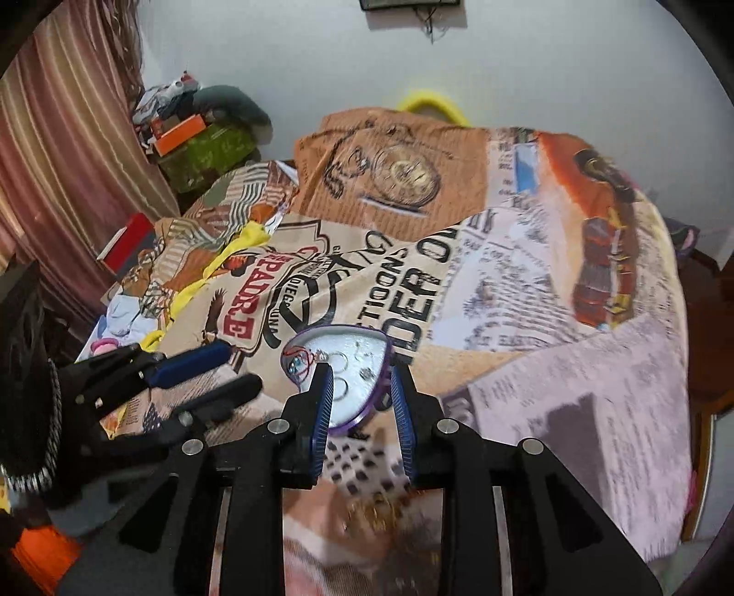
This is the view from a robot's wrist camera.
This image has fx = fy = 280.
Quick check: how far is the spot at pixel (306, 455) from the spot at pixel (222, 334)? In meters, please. They're about 0.278 m apart.
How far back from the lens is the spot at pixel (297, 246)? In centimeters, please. 48.4 cm.
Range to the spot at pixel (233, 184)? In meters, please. It's roughly 0.921 m from the lens.
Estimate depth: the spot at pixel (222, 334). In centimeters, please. Roughly 30.5 cm from the viewpoint.
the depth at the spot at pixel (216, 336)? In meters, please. Somewhere near 0.302 m.
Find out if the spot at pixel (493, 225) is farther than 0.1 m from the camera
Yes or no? yes
